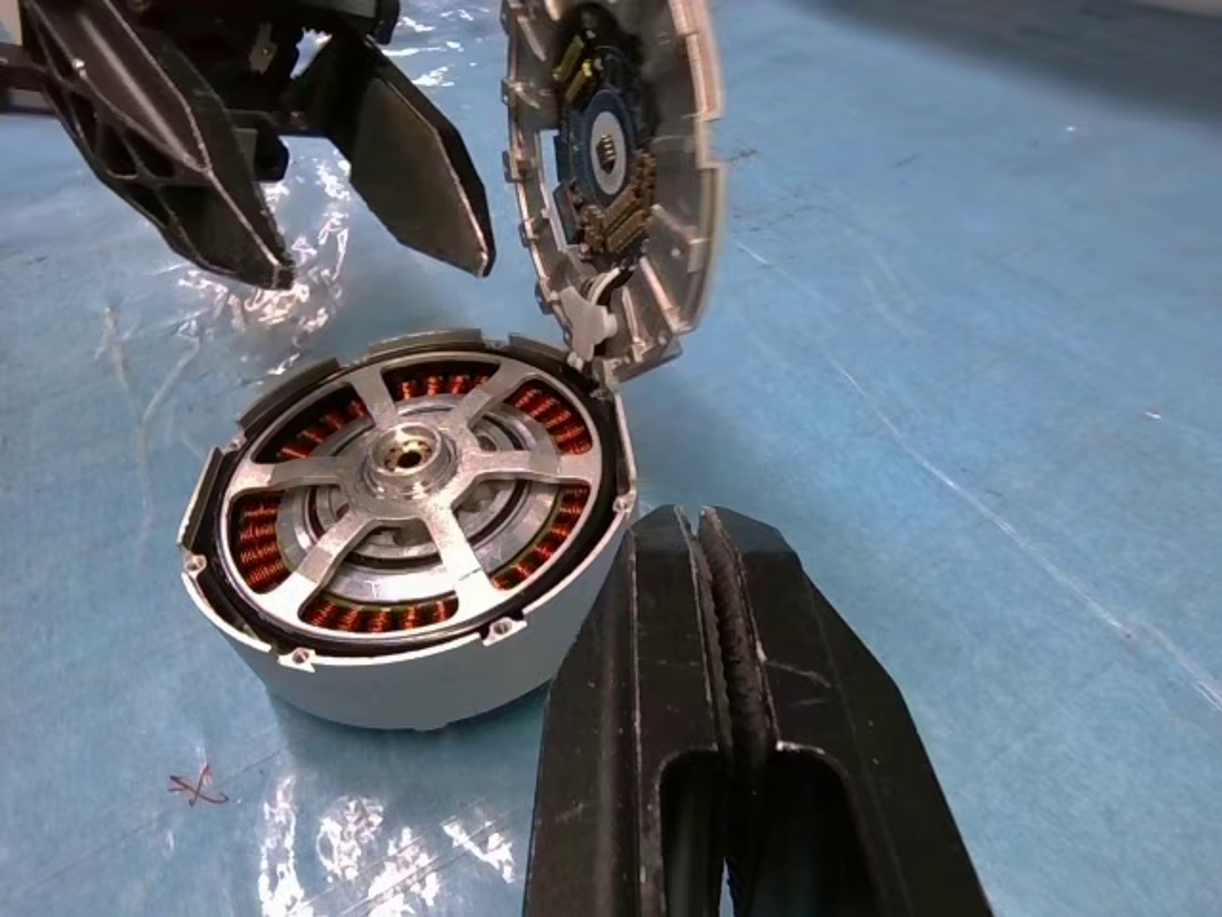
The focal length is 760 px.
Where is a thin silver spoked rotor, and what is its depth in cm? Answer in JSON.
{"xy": [407, 474], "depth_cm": 15.5}
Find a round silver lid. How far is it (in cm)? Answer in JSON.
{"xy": [619, 182], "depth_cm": 15.2}
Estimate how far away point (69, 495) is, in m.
0.208
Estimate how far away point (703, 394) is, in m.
0.221
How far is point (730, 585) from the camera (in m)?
0.077
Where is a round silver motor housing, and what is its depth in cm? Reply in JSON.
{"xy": [382, 679], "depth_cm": 13.0}
